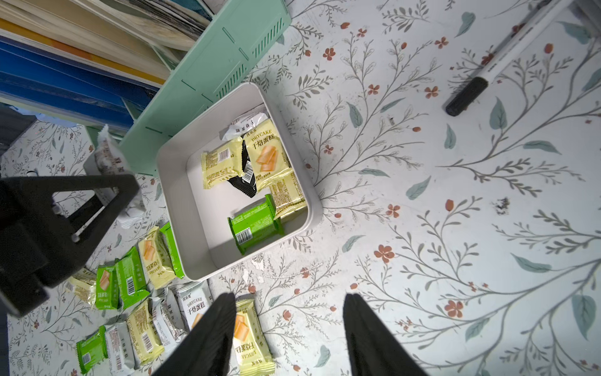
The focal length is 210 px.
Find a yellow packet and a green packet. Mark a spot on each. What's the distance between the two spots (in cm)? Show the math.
Yellow packet: at (222, 162), depth ≈ 29.8 cm
Green packet: at (130, 272), depth ≈ 36.3 cm
Offset across the image ≈ 24.8 cm
Depth offset = 36.3 - 29.8 = 6.5 cm
Total distance = √(offset across the image² + depth offset²) = √(24.8² + 6.5²) = 25.6 cm
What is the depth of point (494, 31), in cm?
22.6
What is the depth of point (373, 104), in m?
0.26
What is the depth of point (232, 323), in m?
0.09
